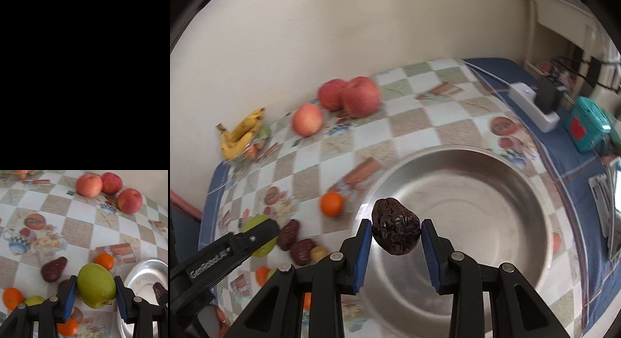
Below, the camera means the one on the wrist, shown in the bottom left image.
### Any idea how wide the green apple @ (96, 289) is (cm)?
I'd say 3.6cm.

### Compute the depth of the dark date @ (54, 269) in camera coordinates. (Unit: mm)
Around 164mm.

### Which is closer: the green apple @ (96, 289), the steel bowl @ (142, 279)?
The green apple.

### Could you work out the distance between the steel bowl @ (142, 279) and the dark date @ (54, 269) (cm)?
Just about 20.2cm.

